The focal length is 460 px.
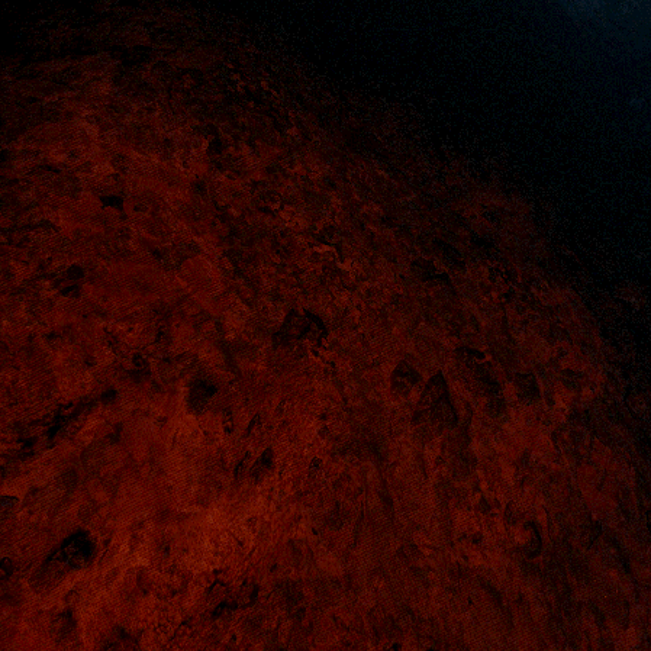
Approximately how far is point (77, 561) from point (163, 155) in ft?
4.70

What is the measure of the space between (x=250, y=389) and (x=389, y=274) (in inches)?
35.4

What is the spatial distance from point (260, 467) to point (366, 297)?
0.86m

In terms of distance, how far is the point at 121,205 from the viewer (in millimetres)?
1758

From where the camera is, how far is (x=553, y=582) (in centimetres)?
210

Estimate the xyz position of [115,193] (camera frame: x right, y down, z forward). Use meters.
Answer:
(-0.80, -0.51, 1.75)

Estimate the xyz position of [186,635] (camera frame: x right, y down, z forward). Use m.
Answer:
(-0.39, 0.87, 1.45)

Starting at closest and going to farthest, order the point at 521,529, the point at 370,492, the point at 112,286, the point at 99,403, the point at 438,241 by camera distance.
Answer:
the point at 99,403 → the point at 112,286 → the point at 370,492 → the point at 521,529 → the point at 438,241

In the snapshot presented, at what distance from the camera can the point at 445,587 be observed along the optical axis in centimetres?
188

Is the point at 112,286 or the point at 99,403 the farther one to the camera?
the point at 112,286

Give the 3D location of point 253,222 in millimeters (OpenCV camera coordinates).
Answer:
(-311, -454, 1977)

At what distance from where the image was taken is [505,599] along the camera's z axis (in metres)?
1.95

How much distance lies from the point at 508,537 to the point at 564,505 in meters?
0.37

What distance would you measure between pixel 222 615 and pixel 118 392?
759 millimetres

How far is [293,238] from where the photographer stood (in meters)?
2.04

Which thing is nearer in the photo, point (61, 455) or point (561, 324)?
point (61, 455)

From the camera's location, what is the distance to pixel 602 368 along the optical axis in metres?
2.64

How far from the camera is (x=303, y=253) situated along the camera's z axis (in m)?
2.05

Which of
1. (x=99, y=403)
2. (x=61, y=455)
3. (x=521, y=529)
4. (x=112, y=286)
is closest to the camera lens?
(x=61, y=455)

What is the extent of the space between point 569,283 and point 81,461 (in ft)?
8.59

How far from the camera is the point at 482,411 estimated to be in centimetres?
220

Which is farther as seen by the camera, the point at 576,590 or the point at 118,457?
the point at 576,590

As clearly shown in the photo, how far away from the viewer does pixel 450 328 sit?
7.46ft
